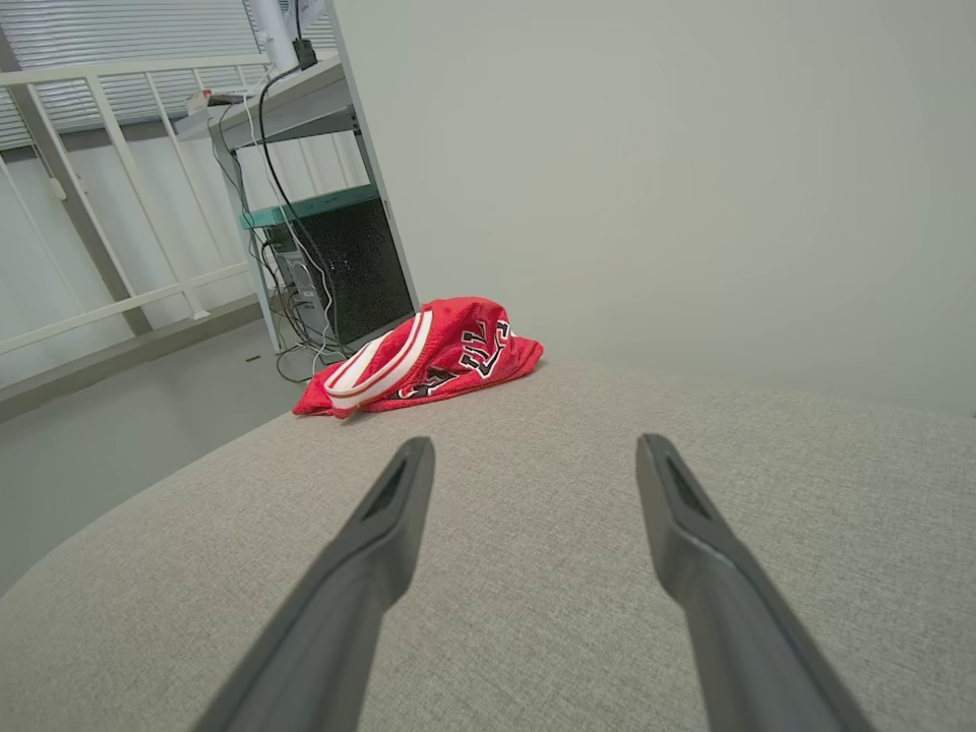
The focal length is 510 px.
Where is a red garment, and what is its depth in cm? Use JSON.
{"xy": [453, 352], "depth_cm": 47.7}
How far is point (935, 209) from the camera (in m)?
0.49
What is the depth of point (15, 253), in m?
2.04
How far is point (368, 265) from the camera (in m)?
2.04
